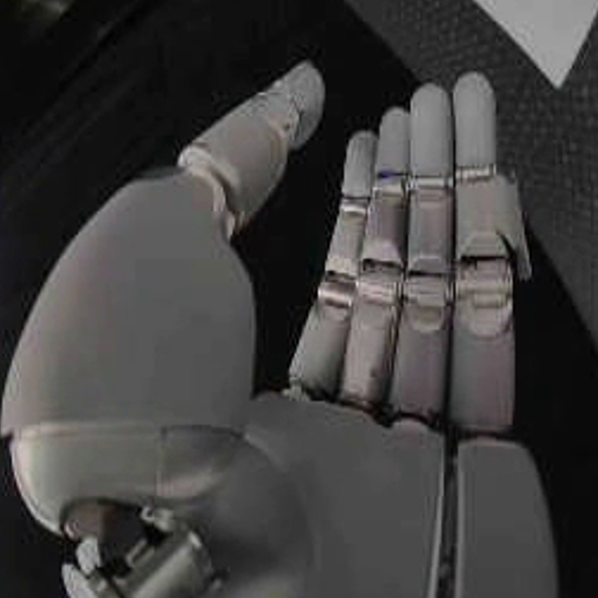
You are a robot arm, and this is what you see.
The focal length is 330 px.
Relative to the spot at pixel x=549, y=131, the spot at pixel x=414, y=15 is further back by 7.9 centimetres.
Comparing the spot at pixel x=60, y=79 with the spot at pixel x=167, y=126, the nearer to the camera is the spot at pixel x=167, y=126.
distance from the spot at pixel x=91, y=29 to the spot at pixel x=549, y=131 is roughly 176.7 centimetres
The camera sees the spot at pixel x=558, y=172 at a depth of 19.9 centimetres.
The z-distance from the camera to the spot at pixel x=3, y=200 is 103.7 centimetres.
